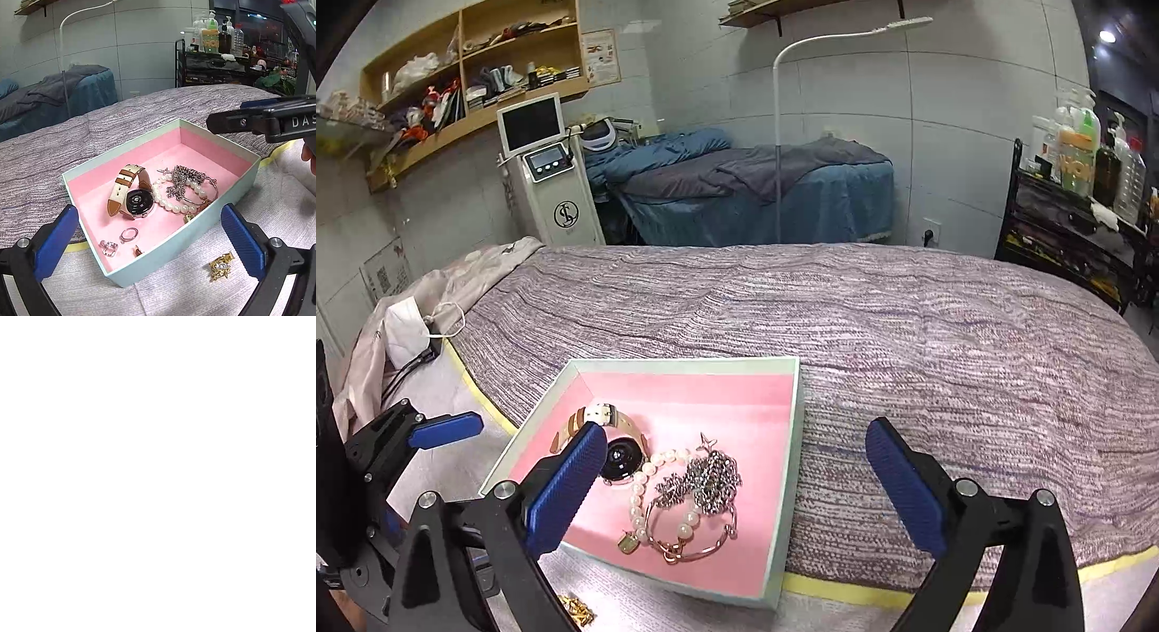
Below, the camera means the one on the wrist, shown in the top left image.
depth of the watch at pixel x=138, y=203 20.6 cm
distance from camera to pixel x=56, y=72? 132.8 cm
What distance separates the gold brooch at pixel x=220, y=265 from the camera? 13.6 cm
